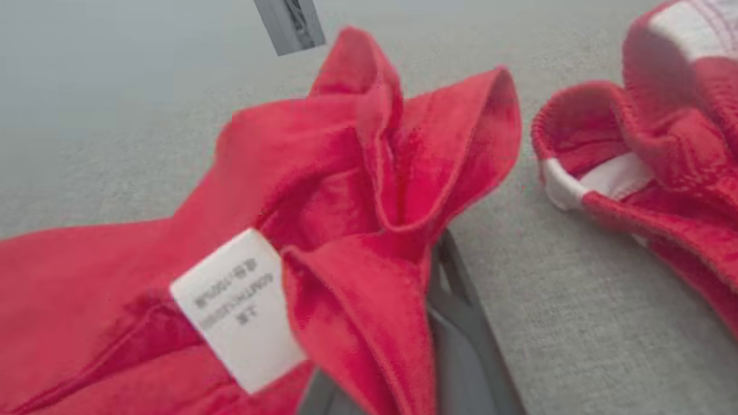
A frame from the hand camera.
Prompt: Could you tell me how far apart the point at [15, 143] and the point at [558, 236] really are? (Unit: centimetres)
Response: 36.3 cm

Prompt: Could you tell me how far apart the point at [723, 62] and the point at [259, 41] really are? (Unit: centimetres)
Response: 58.9 cm

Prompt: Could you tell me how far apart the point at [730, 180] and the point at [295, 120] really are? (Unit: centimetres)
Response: 11.3 cm

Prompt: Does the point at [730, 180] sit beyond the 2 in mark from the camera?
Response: yes

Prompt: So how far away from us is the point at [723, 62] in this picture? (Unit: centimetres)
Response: 11.3 cm

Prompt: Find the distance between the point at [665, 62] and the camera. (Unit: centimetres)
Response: 12.3 cm

